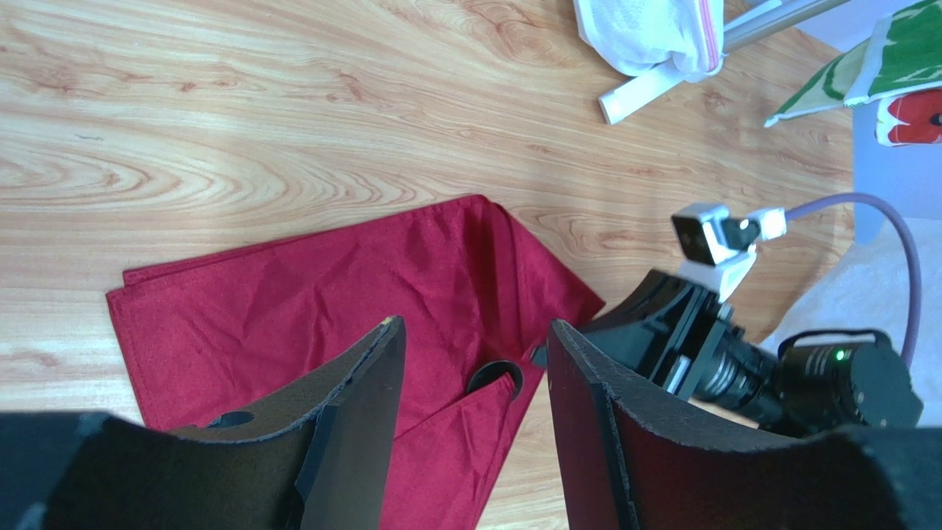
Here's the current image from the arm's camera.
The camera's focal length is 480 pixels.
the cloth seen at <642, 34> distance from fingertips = 40cm
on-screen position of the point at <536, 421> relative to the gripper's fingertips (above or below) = below
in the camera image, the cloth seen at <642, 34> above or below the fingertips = above
